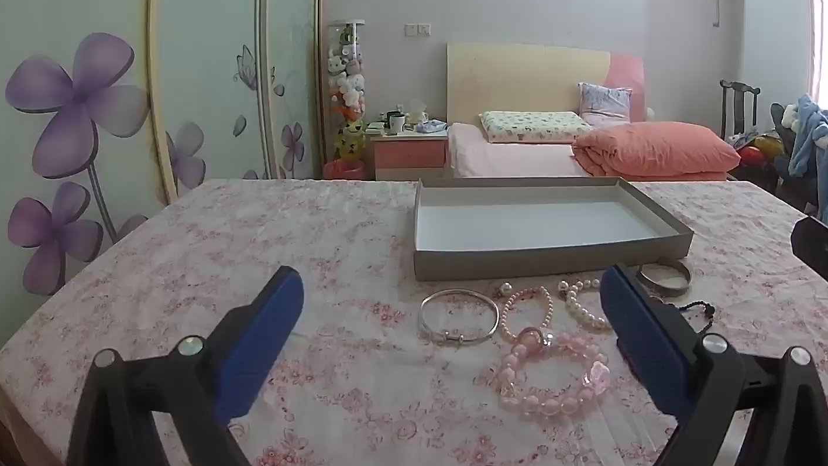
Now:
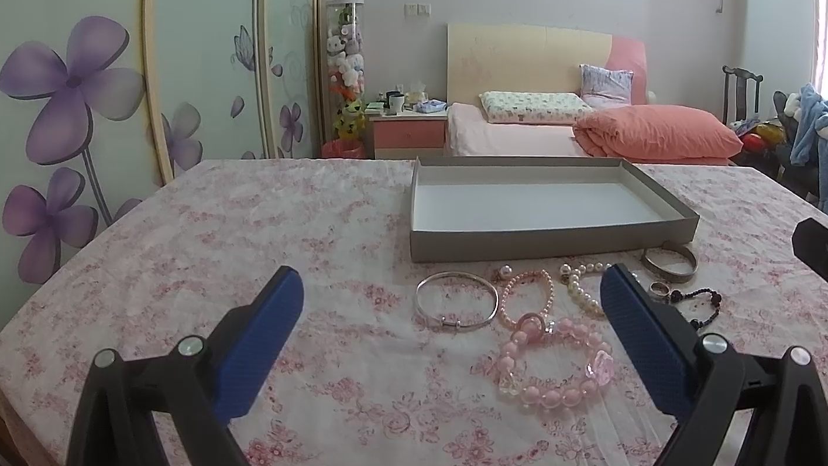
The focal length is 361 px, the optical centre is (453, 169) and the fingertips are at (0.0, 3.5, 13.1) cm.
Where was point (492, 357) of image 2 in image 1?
[494, 369]
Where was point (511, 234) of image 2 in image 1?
[511, 253]
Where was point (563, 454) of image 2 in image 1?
[562, 458]
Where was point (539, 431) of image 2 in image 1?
[539, 437]
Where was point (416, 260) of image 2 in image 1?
[420, 278]
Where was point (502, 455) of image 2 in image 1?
[504, 459]
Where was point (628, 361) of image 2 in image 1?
[625, 369]
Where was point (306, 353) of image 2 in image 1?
[316, 367]
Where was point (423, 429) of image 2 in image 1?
[429, 436]
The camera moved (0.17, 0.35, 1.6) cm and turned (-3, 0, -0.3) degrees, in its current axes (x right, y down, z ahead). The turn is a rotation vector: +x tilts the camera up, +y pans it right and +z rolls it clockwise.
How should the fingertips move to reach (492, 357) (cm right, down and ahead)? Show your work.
Same point in image 1: (494, 369)
Lens distortion: too large to triangulate
Estimated depth ≈ 22.6 cm
Right of the camera ≈ 2.8 cm
Down from the camera ≈ 13.1 cm
Offset = (right, down, depth) − fingertips = (2.8, 13.1, 22.6) − (0.0, 3.5, 13.1) = (2.8, 9.6, 9.5) cm
Between the fingers? no
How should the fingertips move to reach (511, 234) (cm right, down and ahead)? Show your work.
Same point in image 1: (511, 253)
Lens distortion: small
Corrected for the turn = (511, 253) rotated by (3, 0, 0.3) degrees = (510, 234)
Parallax in x = 510 − 511 = -1 px, too small to triangulate
Estimated depth ≈ 32.4 cm
Right of the camera = (x − centre x) × depth ÷ focal length = (511 − 453) × 32.4 ÷ 361 = 5.2 cm
Down from the camera = (y − centre y) × depth ÷ focal length = (234 − 169) × 32.4 ÷ 361 = 5.8 cm
Offset = (right, down, depth) − fingertips = (5.2, 5.8, 32.4) − (0.0, 3.5, 13.1) = (5.2, 2.3, 19.3) cm
Between the fingers? no
